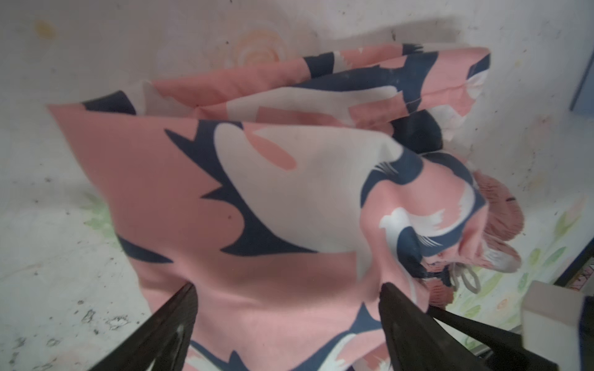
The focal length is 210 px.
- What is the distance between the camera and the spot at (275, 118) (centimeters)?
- 10.3 centimeters
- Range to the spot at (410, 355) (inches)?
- 3.1 inches
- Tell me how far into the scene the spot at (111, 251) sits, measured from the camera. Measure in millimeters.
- 120 millimeters
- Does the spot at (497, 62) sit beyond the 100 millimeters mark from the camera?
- yes
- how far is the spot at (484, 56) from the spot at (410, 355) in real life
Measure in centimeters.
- 14.3 centimeters
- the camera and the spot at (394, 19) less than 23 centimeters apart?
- yes
